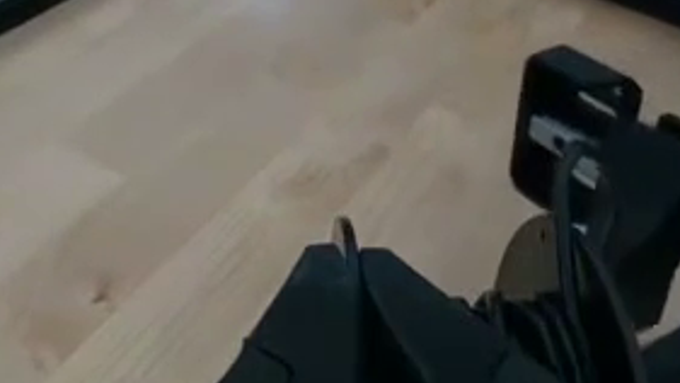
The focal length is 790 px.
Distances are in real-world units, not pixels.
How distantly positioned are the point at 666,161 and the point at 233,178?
0.201m

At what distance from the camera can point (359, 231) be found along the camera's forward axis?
1.156ft

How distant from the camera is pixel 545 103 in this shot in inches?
10.19

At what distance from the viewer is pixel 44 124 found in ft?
1.200

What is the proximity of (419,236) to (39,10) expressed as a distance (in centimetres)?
25.2

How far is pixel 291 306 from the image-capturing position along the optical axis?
0.085 m

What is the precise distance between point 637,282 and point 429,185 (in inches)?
6.95

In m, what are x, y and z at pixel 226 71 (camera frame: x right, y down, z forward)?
(-0.062, -0.066, 0.422)

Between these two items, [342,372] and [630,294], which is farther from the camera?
[630,294]

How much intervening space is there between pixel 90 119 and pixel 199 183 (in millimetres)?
67

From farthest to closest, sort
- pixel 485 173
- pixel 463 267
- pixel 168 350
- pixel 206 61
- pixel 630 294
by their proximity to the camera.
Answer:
pixel 206 61
pixel 485 173
pixel 463 267
pixel 168 350
pixel 630 294

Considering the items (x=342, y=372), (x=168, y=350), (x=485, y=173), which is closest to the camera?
(x=342, y=372)

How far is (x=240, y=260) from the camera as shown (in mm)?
327

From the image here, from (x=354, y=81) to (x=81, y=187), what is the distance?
0.166m

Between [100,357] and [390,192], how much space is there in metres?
0.155

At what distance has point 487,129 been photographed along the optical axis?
0.424 meters

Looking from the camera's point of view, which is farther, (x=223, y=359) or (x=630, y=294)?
(x=223, y=359)

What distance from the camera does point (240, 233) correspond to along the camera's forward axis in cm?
33.8

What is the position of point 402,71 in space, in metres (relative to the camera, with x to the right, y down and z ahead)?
(0.035, -0.069, 0.450)

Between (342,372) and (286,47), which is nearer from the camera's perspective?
(342,372)

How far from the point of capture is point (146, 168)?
0.357m

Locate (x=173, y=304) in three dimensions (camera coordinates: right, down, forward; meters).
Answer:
(-0.066, 0.044, 0.305)

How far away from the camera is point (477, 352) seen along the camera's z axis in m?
0.075
